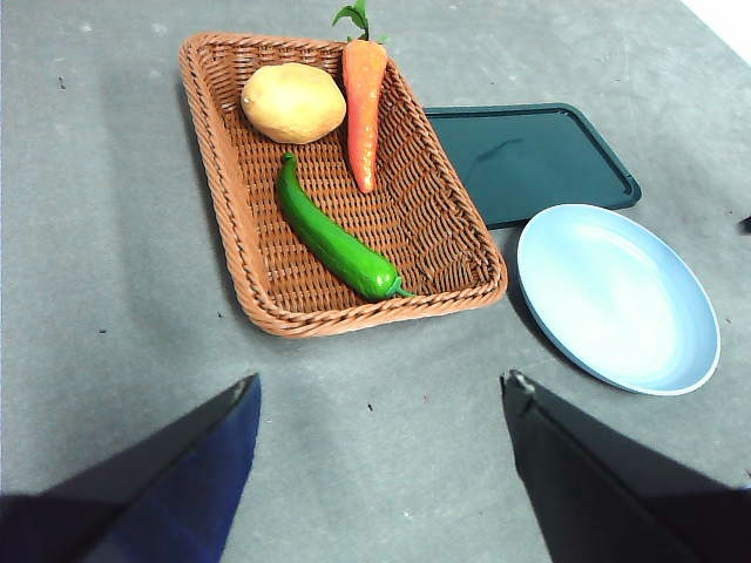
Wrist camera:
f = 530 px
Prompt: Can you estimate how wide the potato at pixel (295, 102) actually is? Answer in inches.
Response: 3.3 in.

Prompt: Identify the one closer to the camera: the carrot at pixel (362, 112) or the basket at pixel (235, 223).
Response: The basket.

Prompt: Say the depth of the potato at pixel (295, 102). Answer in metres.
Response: 0.422 m.

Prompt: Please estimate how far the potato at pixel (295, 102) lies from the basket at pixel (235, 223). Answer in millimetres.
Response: 133 mm.

